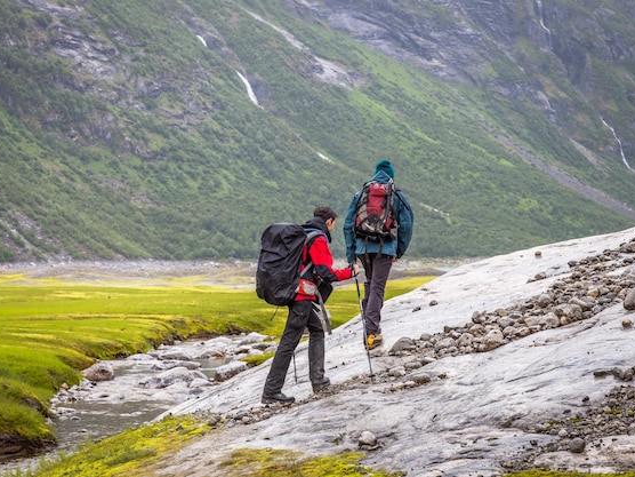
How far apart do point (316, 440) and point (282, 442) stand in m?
0.79

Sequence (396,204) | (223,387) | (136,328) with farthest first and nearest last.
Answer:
(136,328) > (223,387) > (396,204)

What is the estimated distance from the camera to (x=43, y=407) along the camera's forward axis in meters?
29.5

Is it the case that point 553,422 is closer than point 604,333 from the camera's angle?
Yes

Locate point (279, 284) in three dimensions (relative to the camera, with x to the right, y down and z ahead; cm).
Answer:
(-78, 93, 1615)

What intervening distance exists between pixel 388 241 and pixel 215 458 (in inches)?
280

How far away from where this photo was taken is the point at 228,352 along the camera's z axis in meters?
48.4

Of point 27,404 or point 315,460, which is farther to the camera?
point 27,404

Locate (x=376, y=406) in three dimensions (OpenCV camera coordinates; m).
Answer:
(1.05, 2.99, 14.07)

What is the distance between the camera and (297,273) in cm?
1632

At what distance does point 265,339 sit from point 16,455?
3122 centimetres

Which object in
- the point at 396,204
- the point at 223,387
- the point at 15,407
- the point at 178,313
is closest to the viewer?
the point at 396,204

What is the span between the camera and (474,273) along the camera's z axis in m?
26.1

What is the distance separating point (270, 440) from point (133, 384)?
23.9 metres

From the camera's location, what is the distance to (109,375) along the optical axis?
3875 cm

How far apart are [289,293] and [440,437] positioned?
517 cm

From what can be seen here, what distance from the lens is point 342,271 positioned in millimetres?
16357

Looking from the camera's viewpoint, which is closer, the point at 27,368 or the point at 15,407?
the point at 15,407

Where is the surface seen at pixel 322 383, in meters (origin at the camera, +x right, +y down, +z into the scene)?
(0.11, 3.05, 16.66)

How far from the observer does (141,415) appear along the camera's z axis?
94.2ft

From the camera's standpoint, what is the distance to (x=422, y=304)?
2379cm

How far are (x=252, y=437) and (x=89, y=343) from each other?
36768 mm

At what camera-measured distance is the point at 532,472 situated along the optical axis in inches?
391
